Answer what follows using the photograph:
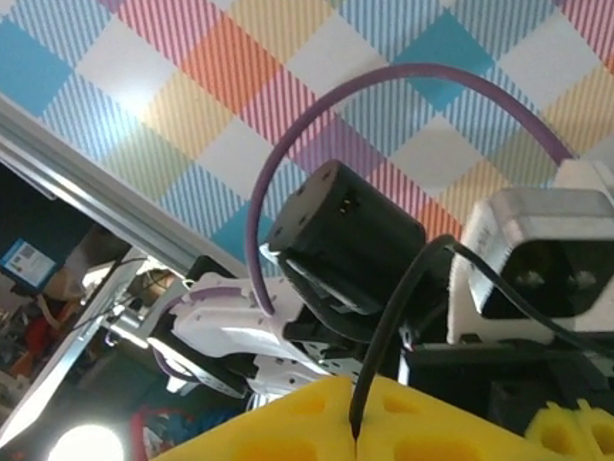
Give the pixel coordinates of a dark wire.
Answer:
(382, 324)

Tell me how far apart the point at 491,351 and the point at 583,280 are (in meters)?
0.042

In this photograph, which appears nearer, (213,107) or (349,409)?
(349,409)

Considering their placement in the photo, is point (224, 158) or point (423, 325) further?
point (224, 158)

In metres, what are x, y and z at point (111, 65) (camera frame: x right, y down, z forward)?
(-0.228, -0.192, 0.655)

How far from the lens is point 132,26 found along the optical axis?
0.626 m

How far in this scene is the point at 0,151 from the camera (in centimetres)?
70.4

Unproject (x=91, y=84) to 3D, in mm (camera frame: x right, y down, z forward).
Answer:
(-256, -174, 670)

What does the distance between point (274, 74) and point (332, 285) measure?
1.436 ft

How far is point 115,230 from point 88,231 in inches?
6.56

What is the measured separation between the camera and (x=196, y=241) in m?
0.790

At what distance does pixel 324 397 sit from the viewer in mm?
84

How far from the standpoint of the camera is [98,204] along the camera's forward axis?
0.729m

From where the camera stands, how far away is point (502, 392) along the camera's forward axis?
0.189 m

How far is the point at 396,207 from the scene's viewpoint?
0.276 metres

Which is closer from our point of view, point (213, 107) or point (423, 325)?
point (423, 325)

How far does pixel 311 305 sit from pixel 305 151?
42.6 cm

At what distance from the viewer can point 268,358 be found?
1.632 ft
